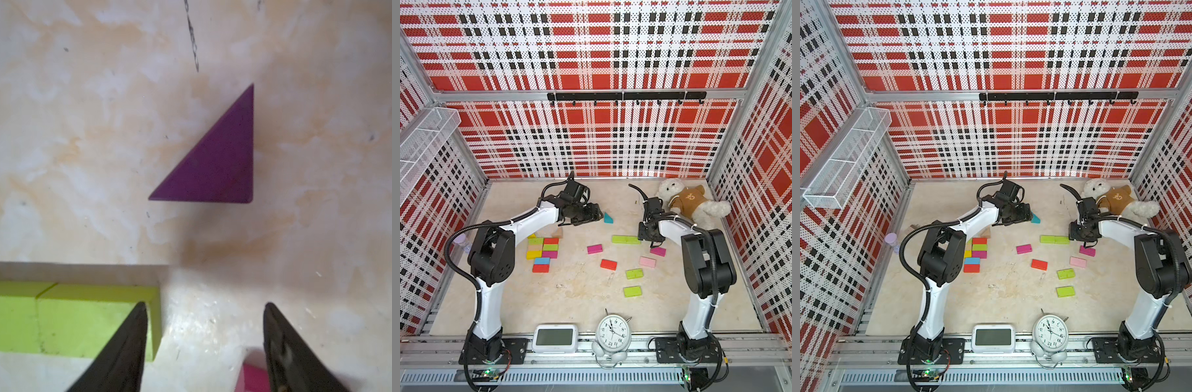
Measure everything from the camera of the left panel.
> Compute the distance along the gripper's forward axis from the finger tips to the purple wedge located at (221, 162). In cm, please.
1.7 centimetres.
